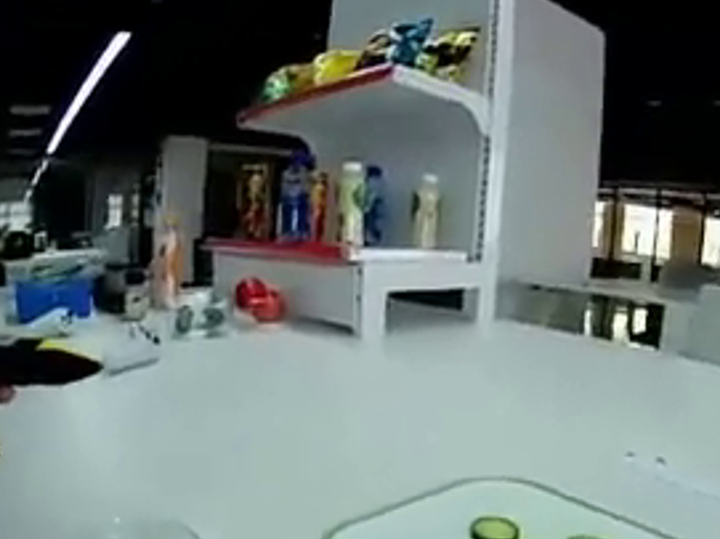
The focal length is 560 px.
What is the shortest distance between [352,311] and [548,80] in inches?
104.09

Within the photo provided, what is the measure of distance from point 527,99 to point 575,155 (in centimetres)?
54.1

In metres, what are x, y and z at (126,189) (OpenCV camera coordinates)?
(-2.873, -1.060, 6.449)

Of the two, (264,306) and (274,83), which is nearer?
(264,306)

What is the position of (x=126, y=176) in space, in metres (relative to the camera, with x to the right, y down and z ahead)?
(-2.881, -1.225, 6.448)

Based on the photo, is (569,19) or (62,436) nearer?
(62,436)

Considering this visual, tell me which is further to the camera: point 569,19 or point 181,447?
point 569,19

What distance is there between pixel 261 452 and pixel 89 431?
0.205m

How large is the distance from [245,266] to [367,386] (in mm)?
760

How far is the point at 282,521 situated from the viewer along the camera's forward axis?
1.196 feet

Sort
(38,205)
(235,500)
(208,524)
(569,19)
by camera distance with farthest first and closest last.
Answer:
1. (38,205)
2. (569,19)
3. (235,500)
4. (208,524)

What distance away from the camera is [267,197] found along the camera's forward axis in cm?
154.0

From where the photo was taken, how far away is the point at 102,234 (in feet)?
20.624

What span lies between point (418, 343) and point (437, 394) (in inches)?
12.91

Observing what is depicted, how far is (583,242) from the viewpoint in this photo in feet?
11.019

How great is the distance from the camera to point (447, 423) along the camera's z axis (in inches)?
22.86

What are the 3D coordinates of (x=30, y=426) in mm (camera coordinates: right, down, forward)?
(-374, 153, 530)

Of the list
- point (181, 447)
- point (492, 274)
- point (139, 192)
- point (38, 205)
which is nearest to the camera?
point (181, 447)

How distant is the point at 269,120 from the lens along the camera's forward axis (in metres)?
1.550

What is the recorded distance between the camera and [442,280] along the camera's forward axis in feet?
3.902

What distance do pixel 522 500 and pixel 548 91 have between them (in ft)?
10.394

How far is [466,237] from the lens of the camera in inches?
50.51

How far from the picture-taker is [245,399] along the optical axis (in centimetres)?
65.7
